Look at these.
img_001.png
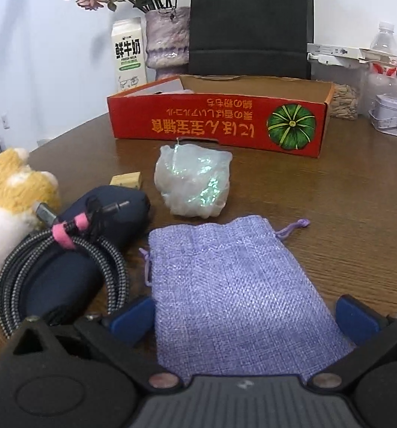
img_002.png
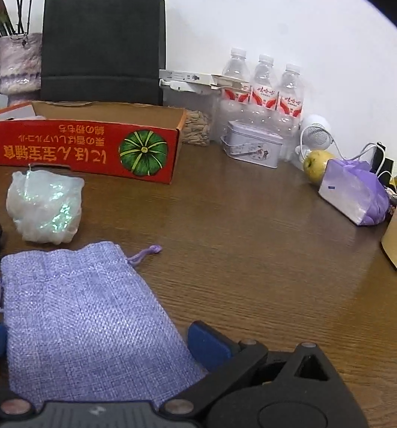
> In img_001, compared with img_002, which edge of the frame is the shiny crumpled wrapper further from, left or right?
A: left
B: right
A
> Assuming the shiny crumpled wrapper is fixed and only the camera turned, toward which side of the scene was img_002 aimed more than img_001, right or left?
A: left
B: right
B
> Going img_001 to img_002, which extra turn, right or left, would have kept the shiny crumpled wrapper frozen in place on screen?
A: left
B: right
A
